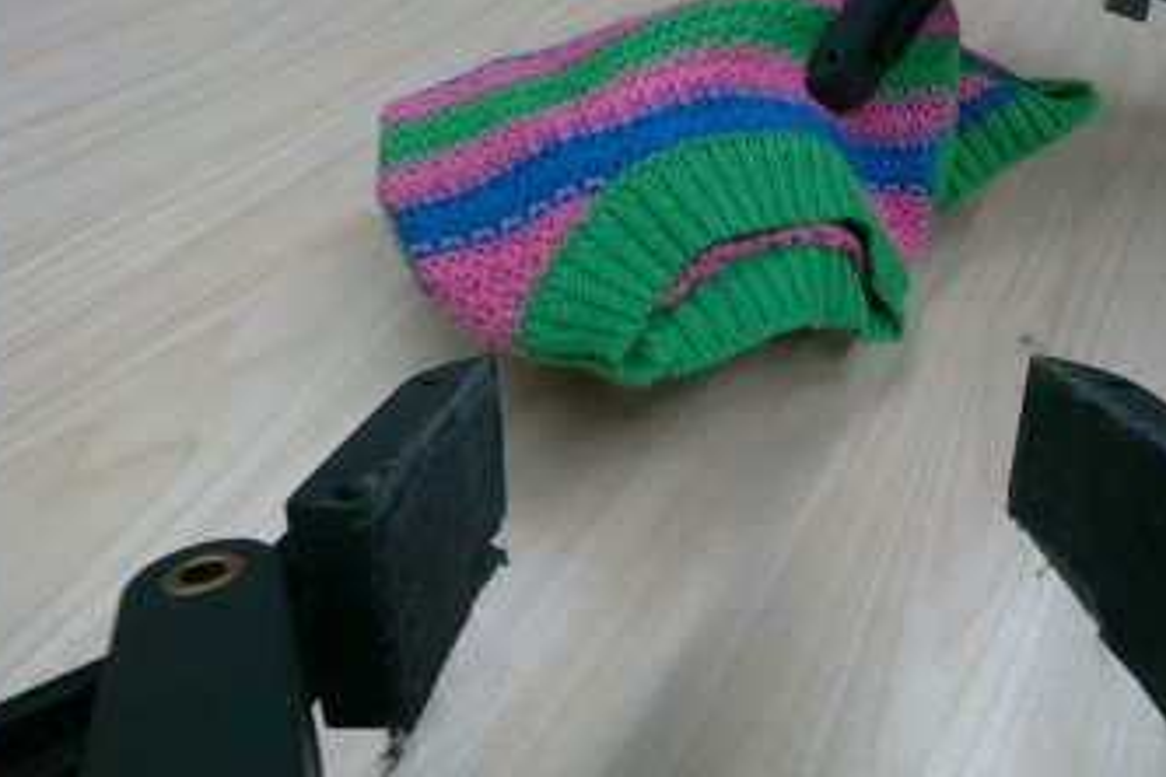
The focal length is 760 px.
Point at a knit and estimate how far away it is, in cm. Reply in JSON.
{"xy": [649, 215], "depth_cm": 16.2}
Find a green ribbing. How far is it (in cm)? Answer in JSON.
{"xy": [737, 187], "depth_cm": 16.6}
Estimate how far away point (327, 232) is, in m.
0.221
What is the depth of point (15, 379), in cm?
17.8
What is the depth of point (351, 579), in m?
0.067
